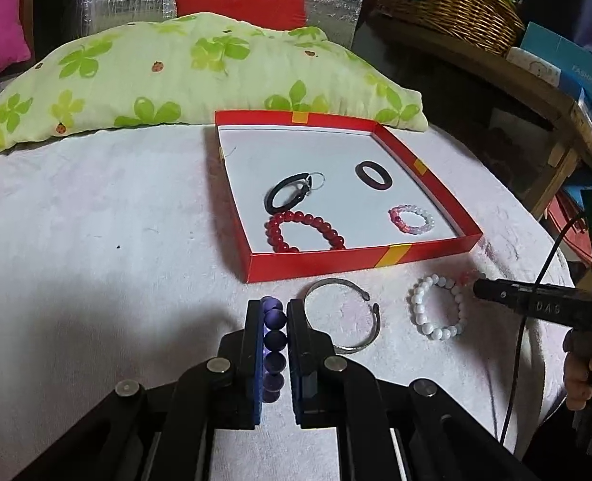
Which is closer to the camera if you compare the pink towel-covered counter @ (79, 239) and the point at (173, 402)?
The point at (173, 402)

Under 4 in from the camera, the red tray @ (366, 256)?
No

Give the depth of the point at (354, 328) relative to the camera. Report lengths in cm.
21 cm

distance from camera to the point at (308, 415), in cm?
7 cm

